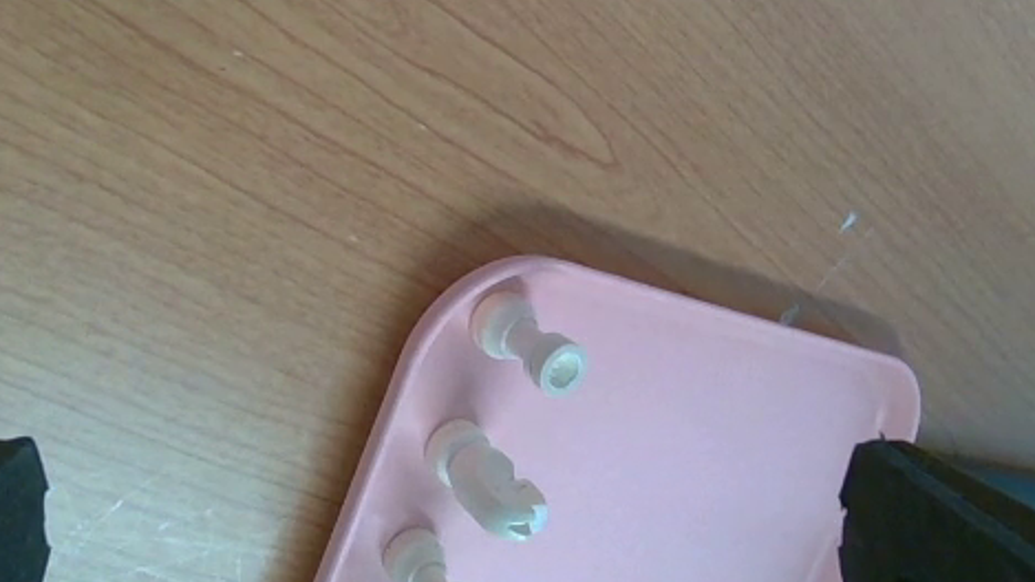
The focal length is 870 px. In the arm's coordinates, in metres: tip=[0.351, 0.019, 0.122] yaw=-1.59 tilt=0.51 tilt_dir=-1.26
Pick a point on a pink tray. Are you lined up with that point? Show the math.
Pink tray: pixel (678, 576)
Spot straight below the gripper: (209, 223)
Offset right in the picture ≈ 0.147 m
Offset up in the picture ≈ -0.149 m
Picture right, in the arm's axes = (cos(yaw), sin(yaw)) = (cos(-1.59), sin(-1.59)) = (-0.019, -1.000)
Picture up, in the arm's axes = (-sin(yaw), cos(yaw)) = (1.000, -0.019)
Move = offset right * picture right + offset up * picture up = 0.147 * (-0.019, -1.000) + (-0.149) * (1.000, -0.019) = (-0.152, -0.144) m
Target = tip + move = (0.351, 0.019) + (-0.152, -0.144) = (0.199, -0.125) m
Length of the move = sqrt((-0.152)^2 + (-0.144)^2) = 0.209 m
Lined up (within 0.02 m)? 0.209 >= 0.02, so no
